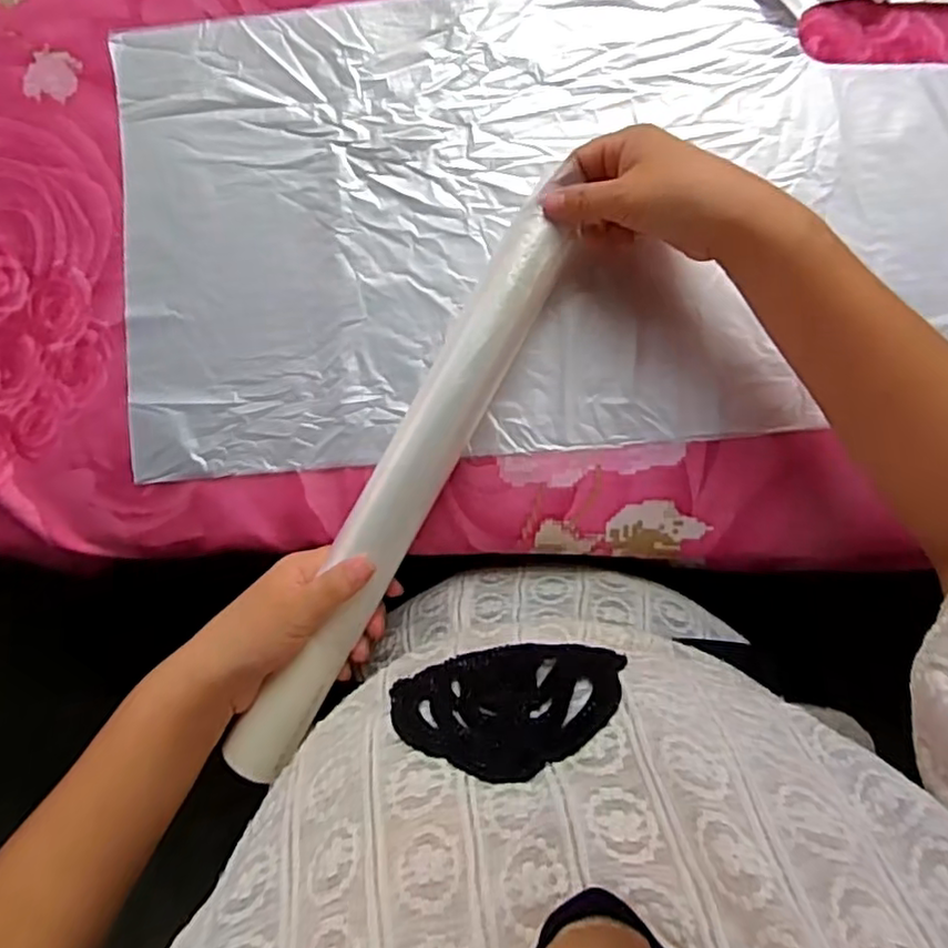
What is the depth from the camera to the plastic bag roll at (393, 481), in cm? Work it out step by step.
Opposite edges: (575, 168), (239, 774)
Physical size parallel to the image plane ~ 41.1 cm
Size in pixels = sqrt((575 - 239)**2 + (774 - 168)**2) = 693 px
Focal length ~ 700 px
Distance = focal length * physical size / size in pixels = 700 * 41.1 / 693 = 41.5 cm
